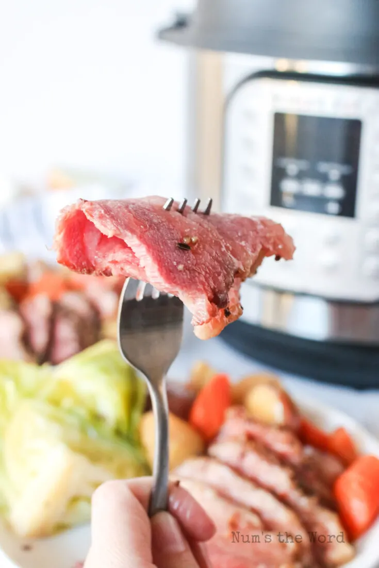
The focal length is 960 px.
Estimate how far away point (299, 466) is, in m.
0.49
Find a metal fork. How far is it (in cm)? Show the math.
Position in the image: (154, 356)
Edges: (154, 513), (167, 200)
Apparent span = sqrt((167 - 154)**2 + (513 - 200)**2) = 313 px
Actual span ~ 13.7 cm
Depth = focal length * actual span / apparent span = 960 * 13.7 / 313 = 42.0 cm
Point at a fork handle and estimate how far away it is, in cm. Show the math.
Position in the image: (160, 449)
Edges: (158, 512), (162, 380)
Apparent span = sqrt((162 - 158)**2 + (512 - 380)**2) = 132 px
Actual span ~ 5.8 cm
Depth = focal length * actual span / apparent span = 960 * 5.8 / 132 = 42.2 cm
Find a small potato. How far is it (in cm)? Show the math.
Position in the image: (177, 439)
Edges: (139, 428), (204, 450)
Apparent span = sqrt((204 - 139)**2 + (450 - 428)**2) = 69 px
Actual span ~ 3.5 cm
Depth = focal length * actual span / apparent span = 960 * 3.5 / 69 = 48.7 cm
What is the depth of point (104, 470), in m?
0.47
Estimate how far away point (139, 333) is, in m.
0.42
